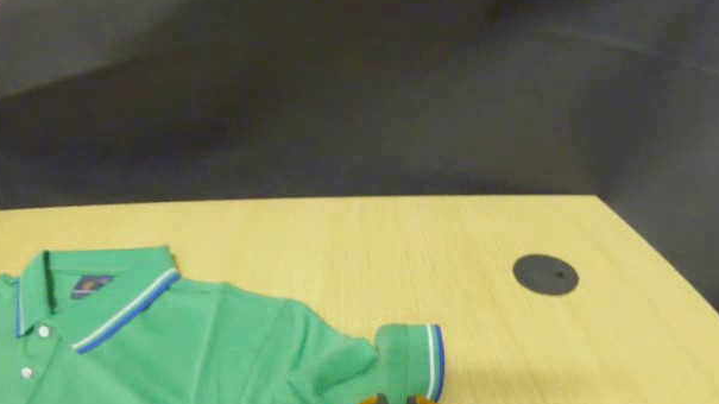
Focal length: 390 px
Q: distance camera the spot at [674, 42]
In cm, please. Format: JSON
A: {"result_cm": 26}
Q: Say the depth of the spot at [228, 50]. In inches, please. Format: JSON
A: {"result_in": 13}
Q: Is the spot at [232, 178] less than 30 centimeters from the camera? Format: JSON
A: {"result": false}
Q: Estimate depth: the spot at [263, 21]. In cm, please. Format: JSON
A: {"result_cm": 32}
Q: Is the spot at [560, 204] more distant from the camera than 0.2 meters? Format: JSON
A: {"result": true}
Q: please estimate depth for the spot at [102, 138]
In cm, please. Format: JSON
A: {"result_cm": 39}
